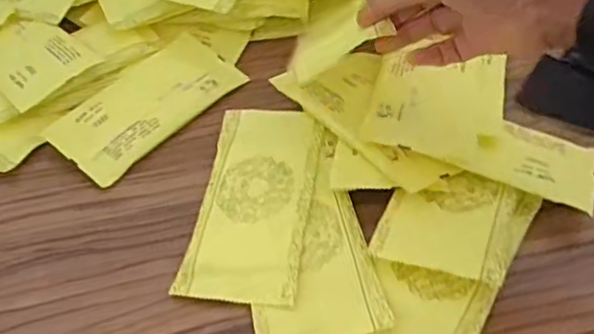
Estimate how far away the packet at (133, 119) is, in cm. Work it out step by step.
Opposite edges: (72, 160), (214, 51)
Real size ~ 16.0 cm
Size in pixels = sqrt((214 - 72)**2 + (160 - 51)**2) = 179 px
Focal length ~ 600 px
Distance = focal length * real size / size in pixels = 600 * 16.0 / 179 = 53.6 cm
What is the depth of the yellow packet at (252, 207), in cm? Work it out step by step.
Opposite edges: (262, 109), (228, 301)
Real size ~ 14.6 cm
Size in pixels = sqrt((262 - 228)**2 + (301 - 109)**2) = 195 px
Distance = focal length * real size / size in pixels = 600 * 14.6 / 195 = 44.9 cm
